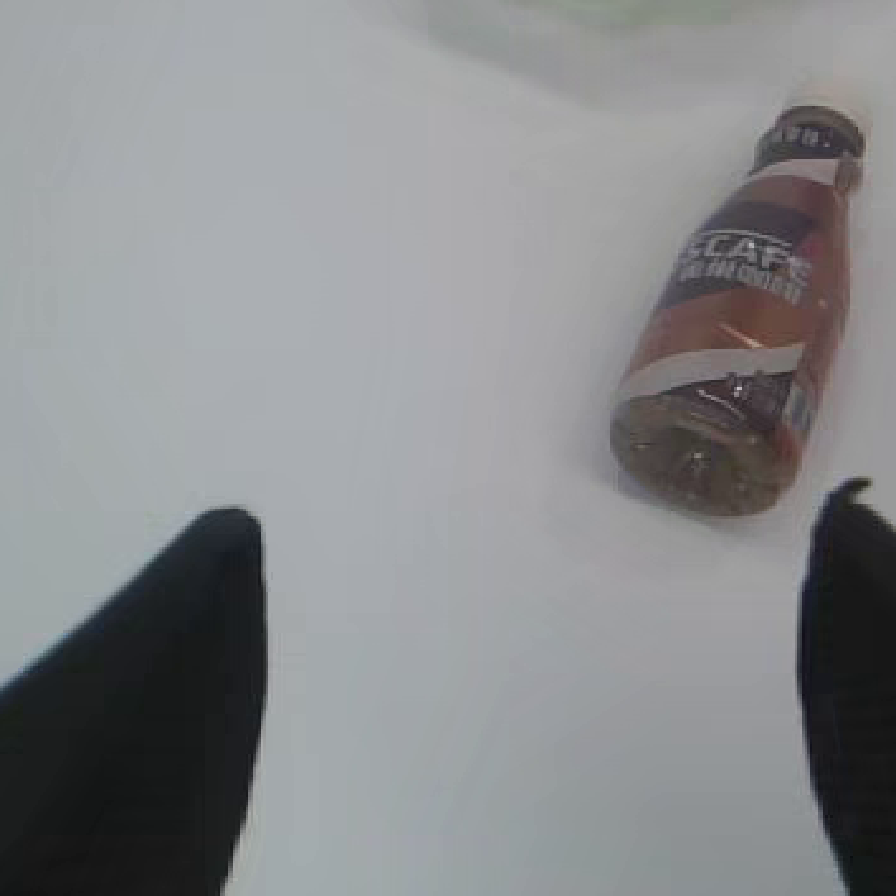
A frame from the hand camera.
Is the bottle at (725, 378)'s width under 0.03 metres? No
